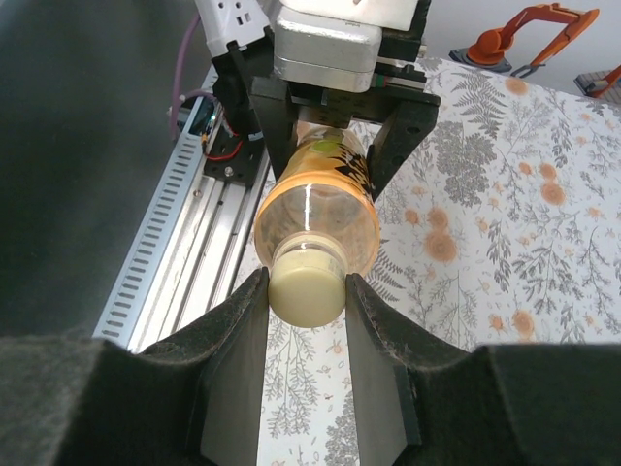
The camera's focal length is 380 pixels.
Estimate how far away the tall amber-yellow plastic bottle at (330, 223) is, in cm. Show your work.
Real span ≈ 5.8 cm
Endpoints: (255, 240), (376, 214)
Apparent span = √((376 - 255)² + (240 - 214)²) = 124 px
Distance = focal length × real span / apparent span = 380 × 5.8 / 124 = 17.8 cm
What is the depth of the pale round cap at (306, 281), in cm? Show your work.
Real span ≈ 3.0 cm
Endpoints: (305, 327), (308, 249)
Apparent span = √((308 - 305)² + (327 - 249)²) = 78 px
Distance = focal length × real span / apparent span = 380 × 3.0 / 78 = 14.6 cm
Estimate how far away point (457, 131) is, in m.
0.612
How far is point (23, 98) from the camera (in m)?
0.529
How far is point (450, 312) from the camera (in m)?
0.487
